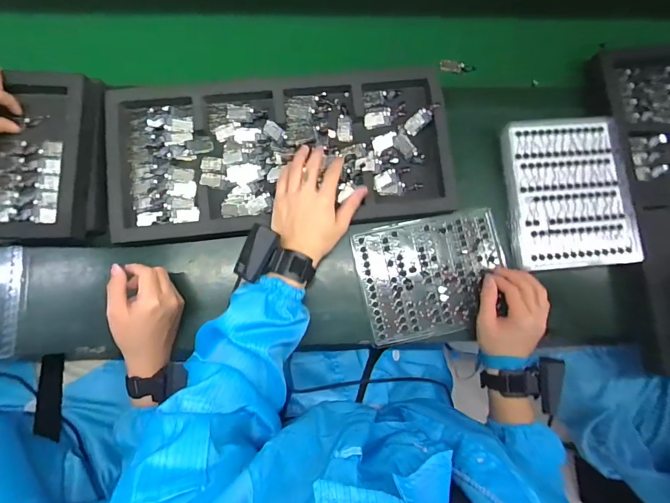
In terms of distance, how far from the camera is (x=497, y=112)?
1.824ft

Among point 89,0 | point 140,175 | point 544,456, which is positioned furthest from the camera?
point 89,0

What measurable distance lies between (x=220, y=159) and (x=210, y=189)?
1.82 inches

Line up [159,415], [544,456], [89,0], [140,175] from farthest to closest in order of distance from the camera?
1. [89,0]
2. [140,175]
3. [544,456]
4. [159,415]

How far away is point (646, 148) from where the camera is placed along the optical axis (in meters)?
0.58

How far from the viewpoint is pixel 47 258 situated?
506 mm

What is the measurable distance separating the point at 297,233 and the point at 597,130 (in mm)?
489

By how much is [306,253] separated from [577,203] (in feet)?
1.36

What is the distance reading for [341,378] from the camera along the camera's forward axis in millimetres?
577

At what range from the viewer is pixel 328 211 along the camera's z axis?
0.48 m

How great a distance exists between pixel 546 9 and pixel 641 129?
0.30 metres

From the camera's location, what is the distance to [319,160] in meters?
0.51

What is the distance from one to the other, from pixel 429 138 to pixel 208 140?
0.33 metres

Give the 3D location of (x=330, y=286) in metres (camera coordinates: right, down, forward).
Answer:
(-0.006, 0.052, 0.538)

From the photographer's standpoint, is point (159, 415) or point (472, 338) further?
point (472, 338)

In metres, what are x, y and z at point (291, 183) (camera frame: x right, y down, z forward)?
(-0.058, -0.091, 0.486)

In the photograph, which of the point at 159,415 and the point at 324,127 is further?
the point at 324,127

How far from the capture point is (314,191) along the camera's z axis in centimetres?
48.4

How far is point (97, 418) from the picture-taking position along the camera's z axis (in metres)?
0.58

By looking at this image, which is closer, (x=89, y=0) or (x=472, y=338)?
(x=472, y=338)

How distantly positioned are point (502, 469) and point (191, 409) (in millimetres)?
288

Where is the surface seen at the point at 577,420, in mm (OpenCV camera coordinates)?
(531, 370, 792)

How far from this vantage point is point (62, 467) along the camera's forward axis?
0.50 m
